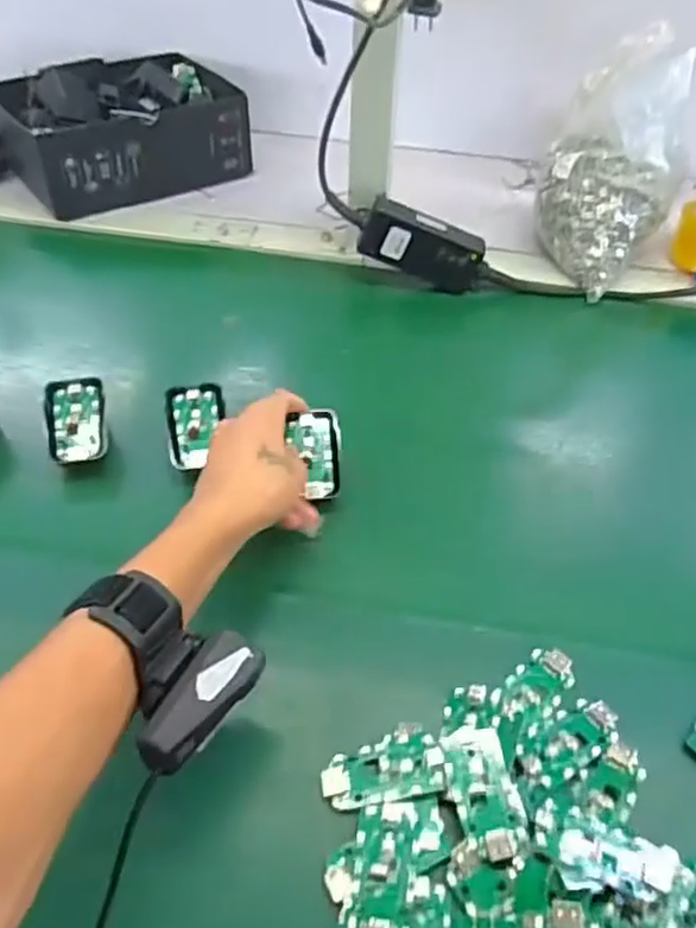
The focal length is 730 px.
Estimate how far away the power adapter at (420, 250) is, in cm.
69.1
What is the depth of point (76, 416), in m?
0.536
